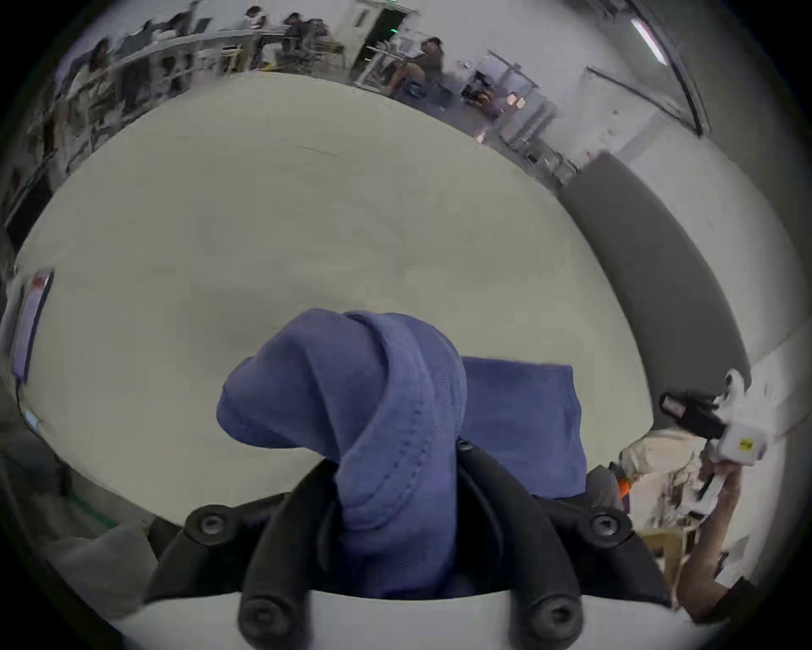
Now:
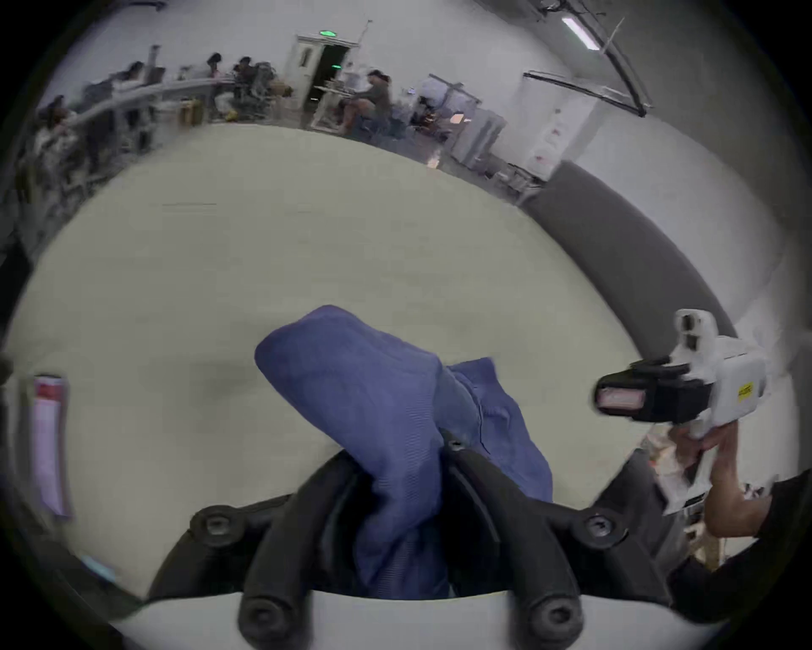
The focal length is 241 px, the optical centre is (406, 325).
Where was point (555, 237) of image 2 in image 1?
[578, 224]
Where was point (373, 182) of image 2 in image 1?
[370, 127]
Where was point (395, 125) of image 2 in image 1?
[445, 94]
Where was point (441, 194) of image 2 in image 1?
[449, 150]
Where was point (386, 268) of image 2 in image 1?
[330, 192]
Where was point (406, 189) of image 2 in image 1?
[406, 138]
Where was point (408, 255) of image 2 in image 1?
[364, 186]
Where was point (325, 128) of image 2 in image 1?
[370, 88]
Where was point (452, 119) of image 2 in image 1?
[507, 100]
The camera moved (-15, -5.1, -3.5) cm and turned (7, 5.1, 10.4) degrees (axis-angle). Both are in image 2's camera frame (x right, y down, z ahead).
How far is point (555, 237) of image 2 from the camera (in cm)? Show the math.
Same point in image 1: (578, 224)
Lens distortion: too large to triangulate
Depth by eye ≈ 126.4 cm
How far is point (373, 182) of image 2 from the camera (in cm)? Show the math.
Same point in image 1: (370, 127)
Lens distortion: too large to triangulate
Depth by eye ≈ 61.5 cm
